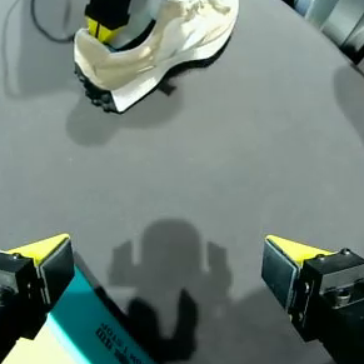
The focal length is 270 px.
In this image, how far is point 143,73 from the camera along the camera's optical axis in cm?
31.3

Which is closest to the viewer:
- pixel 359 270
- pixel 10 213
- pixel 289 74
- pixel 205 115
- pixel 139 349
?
pixel 359 270

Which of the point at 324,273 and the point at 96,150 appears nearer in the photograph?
the point at 324,273

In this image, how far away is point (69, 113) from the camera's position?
1.102 ft

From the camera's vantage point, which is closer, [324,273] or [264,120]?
[324,273]

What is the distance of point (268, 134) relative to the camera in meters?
0.36

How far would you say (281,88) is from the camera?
386 millimetres

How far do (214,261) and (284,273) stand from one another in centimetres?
21.9

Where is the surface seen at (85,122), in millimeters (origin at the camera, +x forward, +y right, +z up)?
(334, -130, 77)

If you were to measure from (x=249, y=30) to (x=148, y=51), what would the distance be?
9.79 inches

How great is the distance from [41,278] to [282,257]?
0.09 m

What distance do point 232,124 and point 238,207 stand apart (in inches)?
4.56

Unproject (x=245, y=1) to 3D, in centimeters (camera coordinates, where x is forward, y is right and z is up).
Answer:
(44.7, 13.6, 37.0)

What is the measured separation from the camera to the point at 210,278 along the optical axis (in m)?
0.30

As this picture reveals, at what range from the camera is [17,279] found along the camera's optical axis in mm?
65

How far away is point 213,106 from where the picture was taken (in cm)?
36.2

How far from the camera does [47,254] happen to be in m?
0.09
